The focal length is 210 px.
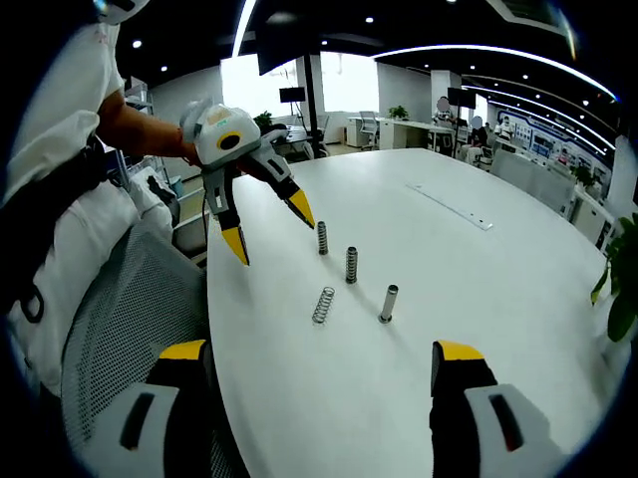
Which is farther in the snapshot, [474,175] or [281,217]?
[474,175]

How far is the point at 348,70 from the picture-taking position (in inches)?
145.66

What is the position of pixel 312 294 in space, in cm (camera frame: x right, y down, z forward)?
(-1.4, 6.6, 29.0)

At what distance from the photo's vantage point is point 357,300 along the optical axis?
276 mm

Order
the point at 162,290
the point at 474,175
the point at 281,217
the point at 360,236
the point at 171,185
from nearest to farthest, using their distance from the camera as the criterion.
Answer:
the point at 162,290 → the point at 360,236 → the point at 281,217 → the point at 474,175 → the point at 171,185

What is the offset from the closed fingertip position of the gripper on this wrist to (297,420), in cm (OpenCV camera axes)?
(-2.9, 10.9, 2.8)

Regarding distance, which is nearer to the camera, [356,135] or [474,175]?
[474,175]

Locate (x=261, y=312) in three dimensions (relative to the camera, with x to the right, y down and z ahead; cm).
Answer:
(-8.3, 8.8, 26.8)

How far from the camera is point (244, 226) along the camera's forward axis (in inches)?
17.98

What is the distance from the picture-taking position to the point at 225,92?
10.061 feet

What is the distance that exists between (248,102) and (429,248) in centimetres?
460.8

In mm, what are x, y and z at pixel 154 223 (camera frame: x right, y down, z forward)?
(-797, -112, 756)

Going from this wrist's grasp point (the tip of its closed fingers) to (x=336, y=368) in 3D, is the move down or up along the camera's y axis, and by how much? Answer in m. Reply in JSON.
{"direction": "down", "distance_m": 0.070}

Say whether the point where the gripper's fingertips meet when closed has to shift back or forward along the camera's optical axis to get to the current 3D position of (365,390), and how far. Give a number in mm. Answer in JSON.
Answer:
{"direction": "forward", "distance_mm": 51}

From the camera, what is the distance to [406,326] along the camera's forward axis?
0.770 ft

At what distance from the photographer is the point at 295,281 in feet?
1.026

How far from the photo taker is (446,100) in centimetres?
278.9

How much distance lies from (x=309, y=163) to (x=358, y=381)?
0.821 m

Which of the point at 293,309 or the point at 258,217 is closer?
the point at 293,309

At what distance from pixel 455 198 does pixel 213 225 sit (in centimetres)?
66.2

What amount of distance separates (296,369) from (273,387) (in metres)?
0.033

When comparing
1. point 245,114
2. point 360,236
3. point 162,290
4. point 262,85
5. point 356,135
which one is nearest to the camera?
point 245,114

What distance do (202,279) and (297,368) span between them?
9.53 inches

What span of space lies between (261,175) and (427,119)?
22.711 feet

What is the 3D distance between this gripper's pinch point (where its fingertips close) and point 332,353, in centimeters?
10.9

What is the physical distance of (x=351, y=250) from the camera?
27.1 centimetres

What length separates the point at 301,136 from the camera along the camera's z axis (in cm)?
97.2
